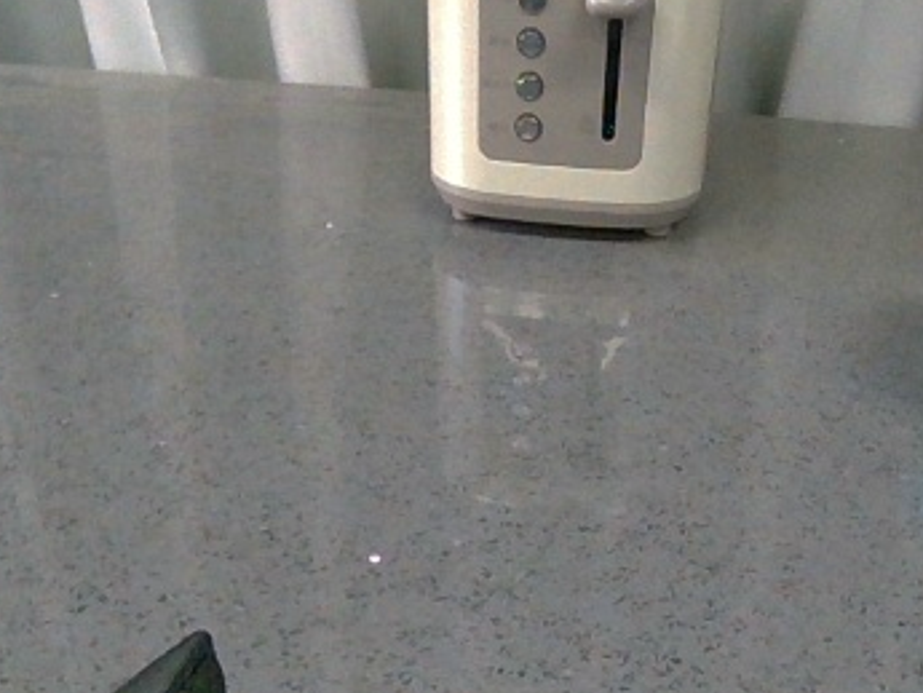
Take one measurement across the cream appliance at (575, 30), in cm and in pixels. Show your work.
True size: about 14.2 cm
Endpoints: (429, 22), (717, 38)
Apparent size = sqrt((717 - 429)^2 + (38 - 22)^2) = 288 px
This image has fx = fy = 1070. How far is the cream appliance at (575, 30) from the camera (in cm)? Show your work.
Depth = focal length * true size / apparent size = 1070 * 14.2 / 288 = 52.8 cm
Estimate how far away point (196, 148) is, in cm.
70.3
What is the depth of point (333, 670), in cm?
30.1
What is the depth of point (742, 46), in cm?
78.6
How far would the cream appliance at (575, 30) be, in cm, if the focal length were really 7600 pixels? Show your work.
Depth = focal length * true size / apparent size = 7600 * 14.2 / 288 = 374.7 cm
